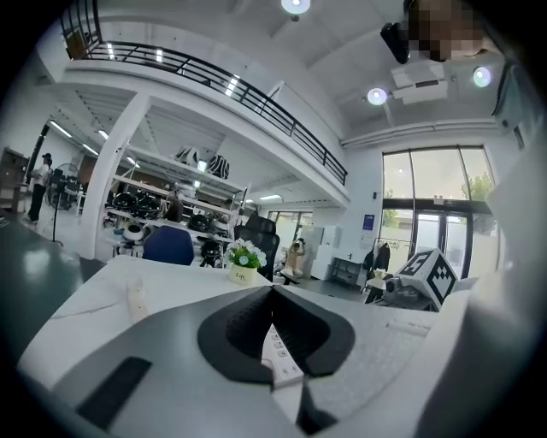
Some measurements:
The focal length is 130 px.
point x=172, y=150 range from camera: 300 cm
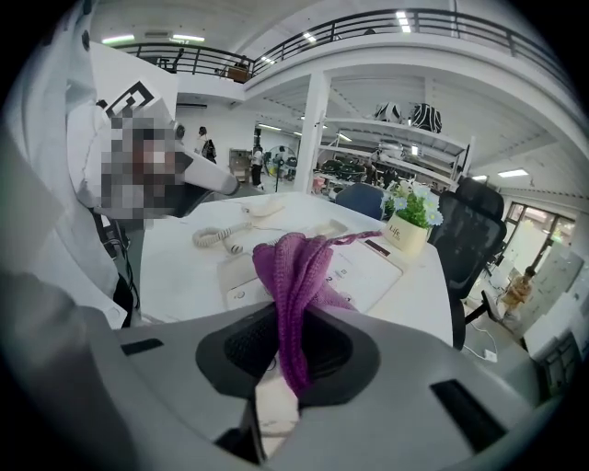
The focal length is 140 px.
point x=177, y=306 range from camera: 13 cm
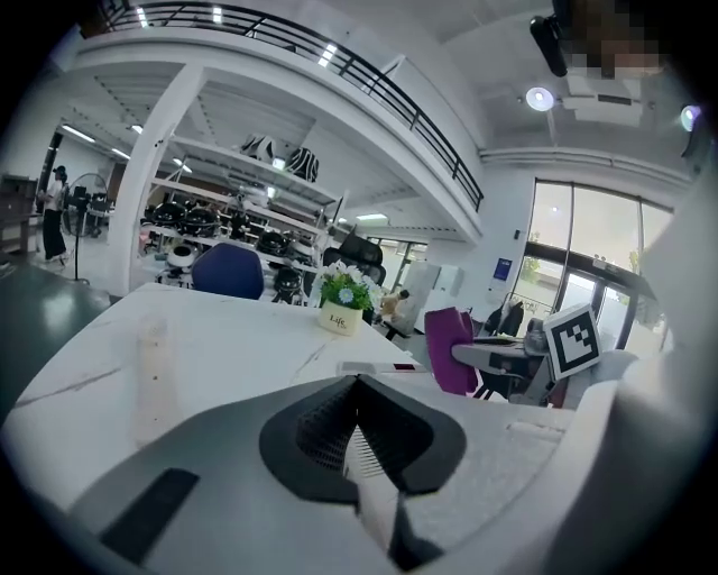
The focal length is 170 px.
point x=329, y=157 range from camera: 245 cm
